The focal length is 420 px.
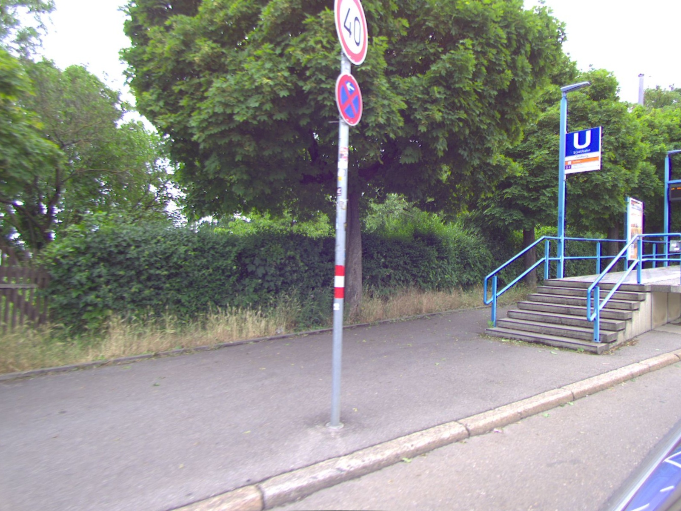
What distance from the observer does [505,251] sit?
13702mm

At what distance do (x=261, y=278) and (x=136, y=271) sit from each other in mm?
2188

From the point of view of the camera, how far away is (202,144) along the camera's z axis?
5851mm

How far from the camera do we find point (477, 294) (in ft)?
36.6

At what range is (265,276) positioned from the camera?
316 inches

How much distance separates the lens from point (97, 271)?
236 inches

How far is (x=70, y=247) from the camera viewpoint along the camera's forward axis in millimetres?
5974

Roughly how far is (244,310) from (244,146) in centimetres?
307

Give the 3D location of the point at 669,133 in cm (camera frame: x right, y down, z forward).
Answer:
(1272, -452, 1631)

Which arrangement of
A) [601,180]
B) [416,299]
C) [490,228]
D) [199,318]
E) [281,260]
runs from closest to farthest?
[199,318] < [281,260] < [416,299] < [601,180] < [490,228]

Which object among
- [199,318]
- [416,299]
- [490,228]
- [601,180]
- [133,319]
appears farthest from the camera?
[490,228]

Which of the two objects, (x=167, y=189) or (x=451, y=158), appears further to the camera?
(x=167, y=189)

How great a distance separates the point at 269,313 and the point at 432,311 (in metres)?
4.08

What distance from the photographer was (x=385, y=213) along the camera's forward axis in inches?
610

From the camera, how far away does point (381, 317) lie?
8892mm

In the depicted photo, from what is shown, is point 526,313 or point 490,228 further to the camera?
point 490,228

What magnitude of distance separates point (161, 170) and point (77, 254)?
428 centimetres

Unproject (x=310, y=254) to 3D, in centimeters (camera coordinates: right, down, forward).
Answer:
(-63, -3, 871)

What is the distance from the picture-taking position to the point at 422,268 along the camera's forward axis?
11447 mm

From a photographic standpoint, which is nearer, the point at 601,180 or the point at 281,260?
the point at 281,260

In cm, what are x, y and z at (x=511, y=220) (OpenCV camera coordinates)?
(488, -95, 1209)

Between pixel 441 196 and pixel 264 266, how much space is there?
15.9 feet

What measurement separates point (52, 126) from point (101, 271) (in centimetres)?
261
